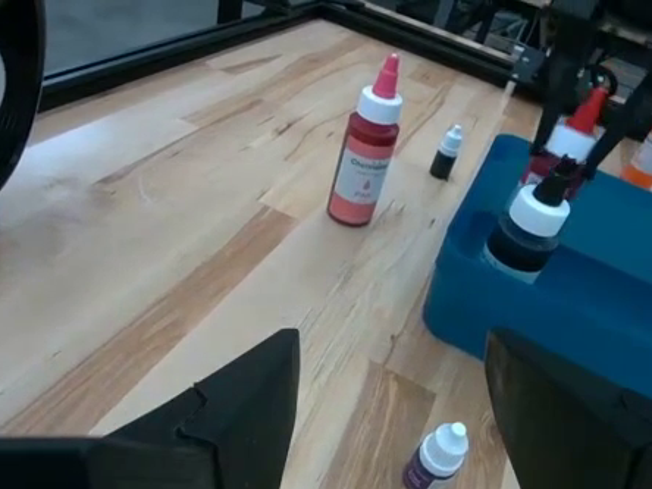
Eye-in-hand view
Making a collage where they overlap and the real depth order is kept, which of the small bottle at (x=435, y=463) or the white cap at (x=381, y=110) goes in front?
the small bottle
If the two were slid sideways, each keeping its distance from the camera, until they overlapped in the picture, which of the white cap at (x=381, y=110) or the small bottle at (x=435, y=463) would be partly hidden?
the white cap
If the left and right halves of the photo were swapped, would the small bottle at (x=435, y=463) end up in the left half?
yes
